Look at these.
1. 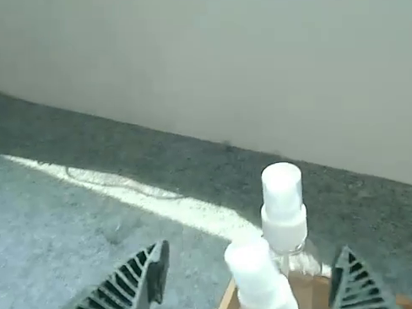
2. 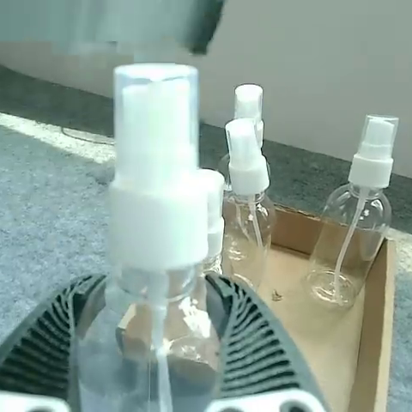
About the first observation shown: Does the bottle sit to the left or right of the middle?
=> right
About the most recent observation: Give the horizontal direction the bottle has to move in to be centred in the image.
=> left
